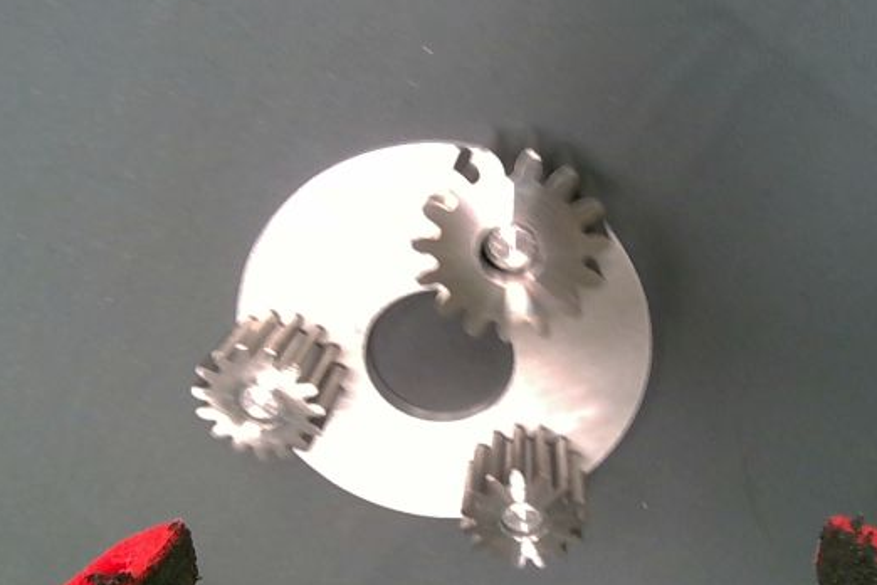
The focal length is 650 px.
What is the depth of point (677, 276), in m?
0.20
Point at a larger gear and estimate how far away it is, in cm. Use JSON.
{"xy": [516, 274], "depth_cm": 16.3}
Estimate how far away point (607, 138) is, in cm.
17.8
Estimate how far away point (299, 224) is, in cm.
19.2
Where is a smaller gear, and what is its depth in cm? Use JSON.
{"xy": [269, 385], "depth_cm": 19.1}
